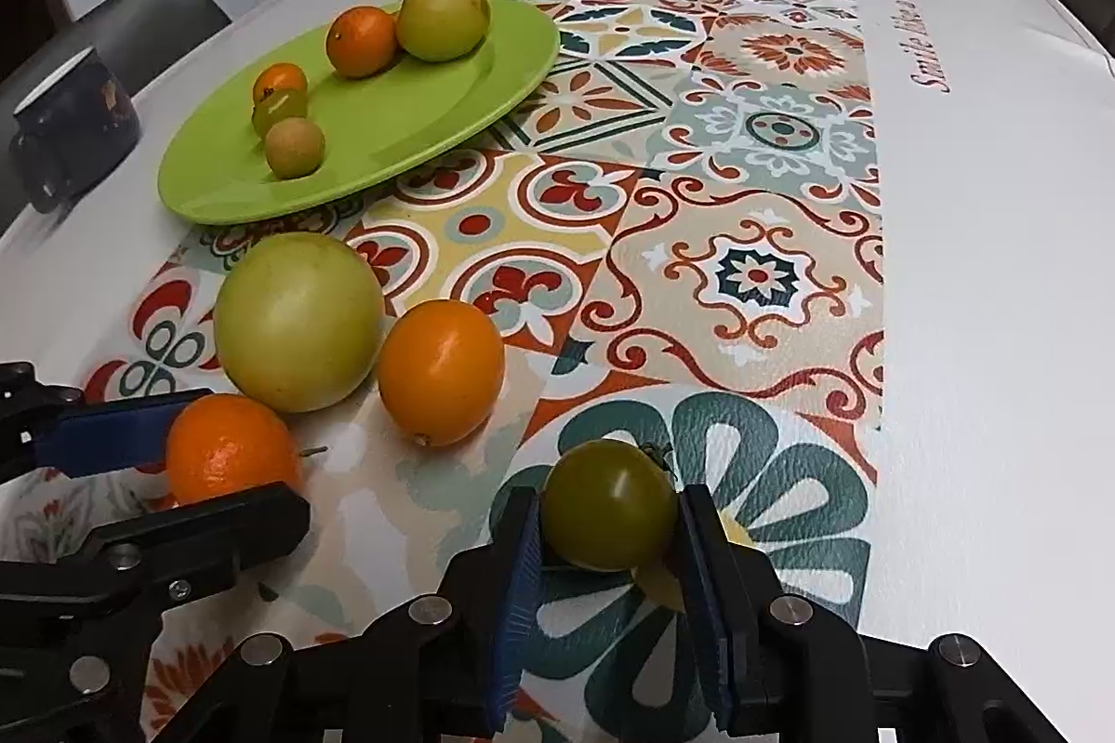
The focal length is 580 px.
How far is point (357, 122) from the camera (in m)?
0.240
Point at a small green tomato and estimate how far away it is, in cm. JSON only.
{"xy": [609, 517], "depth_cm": 10.5}
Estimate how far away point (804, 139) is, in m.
0.219
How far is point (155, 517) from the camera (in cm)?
8.2
